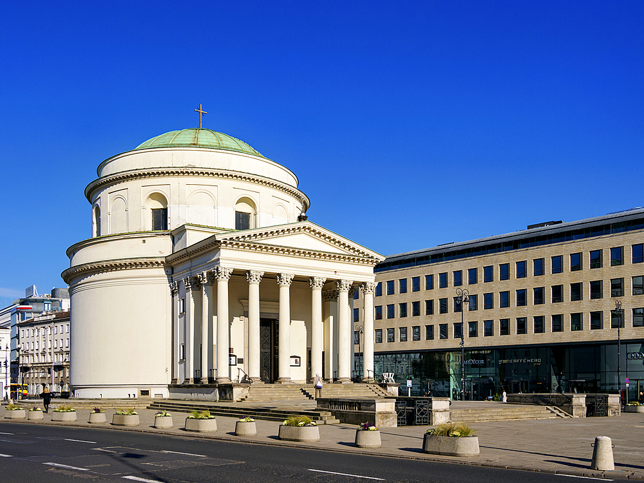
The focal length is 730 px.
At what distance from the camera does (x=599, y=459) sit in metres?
17.3

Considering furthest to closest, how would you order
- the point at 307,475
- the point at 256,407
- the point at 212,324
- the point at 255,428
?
the point at 212,324 → the point at 256,407 → the point at 255,428 → the point at 307,475

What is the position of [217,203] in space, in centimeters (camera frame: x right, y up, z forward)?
(-802, 291, 5594)

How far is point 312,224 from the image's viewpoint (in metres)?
49.1

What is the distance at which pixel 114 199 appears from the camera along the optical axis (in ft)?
190

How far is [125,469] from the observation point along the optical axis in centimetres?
1716

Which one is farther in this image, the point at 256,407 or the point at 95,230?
the point at 95,230

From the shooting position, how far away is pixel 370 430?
2241 cm

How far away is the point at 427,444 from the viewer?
67.7 feet

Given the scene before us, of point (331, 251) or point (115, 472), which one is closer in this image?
point (115, 472)

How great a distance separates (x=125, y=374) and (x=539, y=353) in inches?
1719

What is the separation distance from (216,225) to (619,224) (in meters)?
39.6

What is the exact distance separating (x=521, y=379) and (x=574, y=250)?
1490cm

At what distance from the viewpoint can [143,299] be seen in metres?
53.2

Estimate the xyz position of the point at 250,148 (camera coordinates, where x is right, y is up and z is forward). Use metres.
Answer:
(-6.18, 8.01, 62.47)

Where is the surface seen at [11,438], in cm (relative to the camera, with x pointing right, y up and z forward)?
(-1094, -697, 2559)

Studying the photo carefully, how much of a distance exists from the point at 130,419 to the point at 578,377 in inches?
2107

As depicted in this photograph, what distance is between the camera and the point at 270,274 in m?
49.0

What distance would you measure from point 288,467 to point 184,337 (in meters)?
34.6

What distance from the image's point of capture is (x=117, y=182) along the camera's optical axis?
57.5 meters

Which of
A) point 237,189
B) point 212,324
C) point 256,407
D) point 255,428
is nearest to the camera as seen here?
point 255,428

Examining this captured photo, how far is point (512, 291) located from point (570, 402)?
38760 mm

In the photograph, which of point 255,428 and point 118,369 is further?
point 118,369
